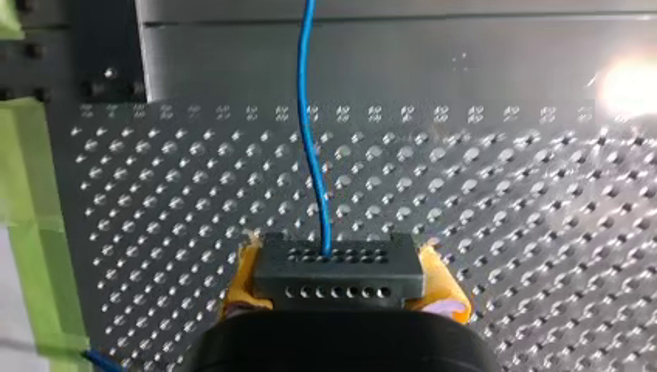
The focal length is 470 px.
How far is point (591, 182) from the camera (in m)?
0.278
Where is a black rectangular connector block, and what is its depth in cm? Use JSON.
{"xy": [368, 278], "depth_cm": 10.9}
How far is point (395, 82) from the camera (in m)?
0.281
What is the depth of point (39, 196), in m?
0.351
